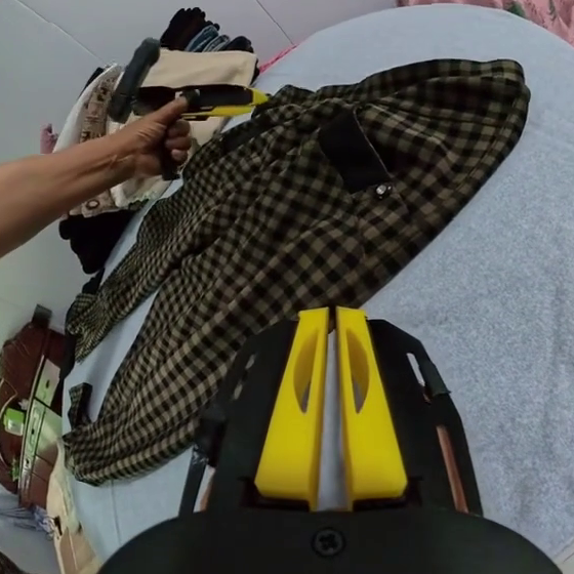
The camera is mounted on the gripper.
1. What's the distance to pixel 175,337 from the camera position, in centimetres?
35.6 centimetres.
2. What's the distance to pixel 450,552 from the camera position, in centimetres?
3.2 centimetres.
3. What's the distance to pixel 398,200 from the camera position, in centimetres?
22.3 centimetres.
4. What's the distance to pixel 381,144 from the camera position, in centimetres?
24.6 centimetres.
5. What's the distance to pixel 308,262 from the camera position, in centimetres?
25.4 centimetres.
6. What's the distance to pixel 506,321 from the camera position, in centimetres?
14.1 centimetres.
